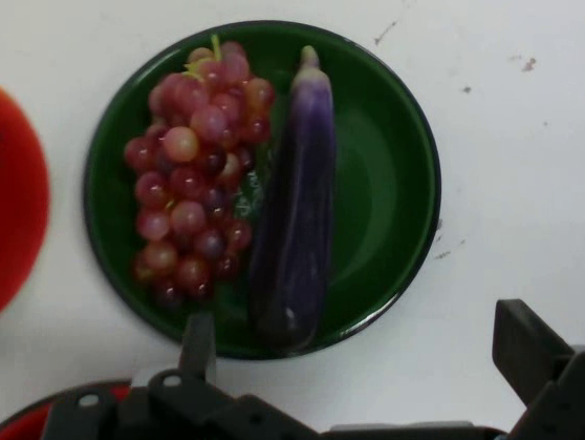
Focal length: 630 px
Which image direction, right or left, takes a centred tool toward the green plate located at (388, 177)? Right.
Say someone nudges the green plate located at (388, 177) straight away from the middle of the picture. Would it slide left or right? Right.
